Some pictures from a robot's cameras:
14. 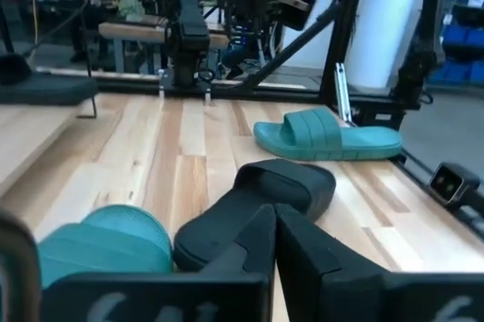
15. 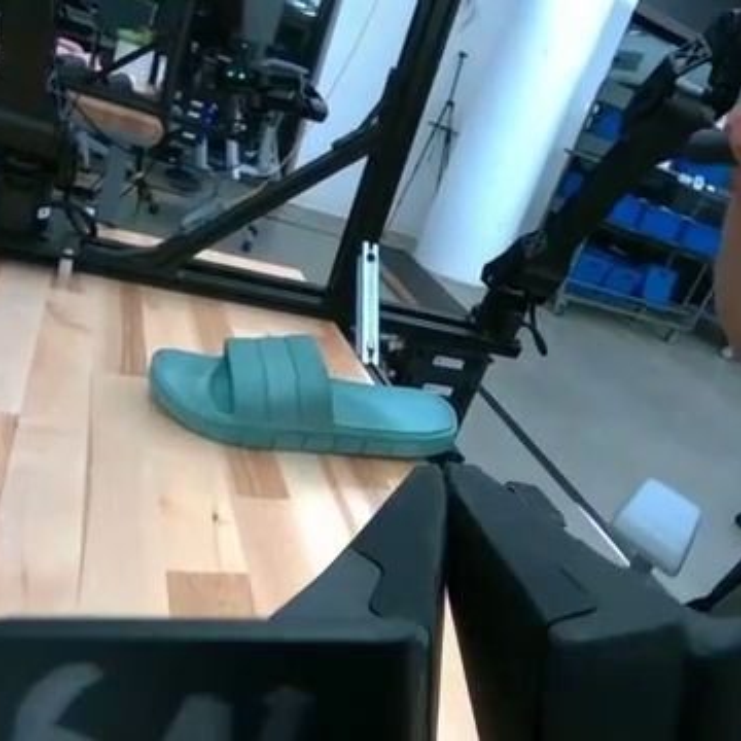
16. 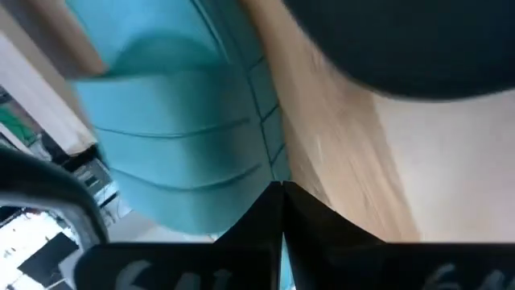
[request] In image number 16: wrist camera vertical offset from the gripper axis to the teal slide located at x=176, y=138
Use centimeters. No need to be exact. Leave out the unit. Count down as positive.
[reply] -2
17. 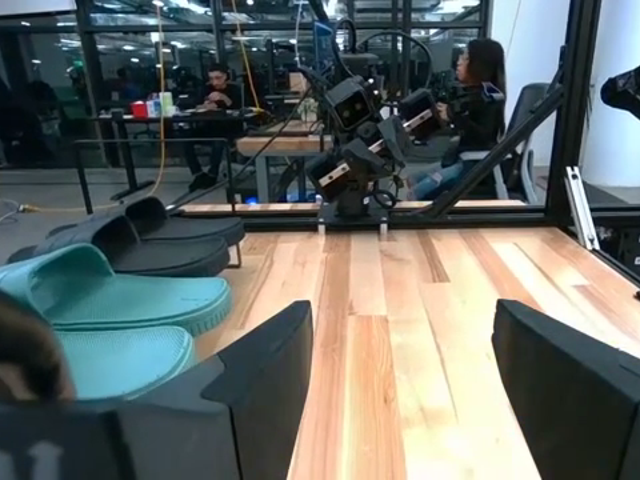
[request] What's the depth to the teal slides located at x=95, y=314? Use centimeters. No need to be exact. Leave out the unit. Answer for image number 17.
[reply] 35
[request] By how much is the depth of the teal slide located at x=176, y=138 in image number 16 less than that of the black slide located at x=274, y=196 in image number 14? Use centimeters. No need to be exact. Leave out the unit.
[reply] 23
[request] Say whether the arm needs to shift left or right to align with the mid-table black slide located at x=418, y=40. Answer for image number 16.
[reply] right
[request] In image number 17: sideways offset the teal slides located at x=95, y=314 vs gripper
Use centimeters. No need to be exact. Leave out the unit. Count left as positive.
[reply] 23
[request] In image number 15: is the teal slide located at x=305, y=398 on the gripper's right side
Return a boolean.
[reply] false
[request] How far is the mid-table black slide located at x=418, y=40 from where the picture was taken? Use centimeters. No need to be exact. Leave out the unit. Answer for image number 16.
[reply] 8
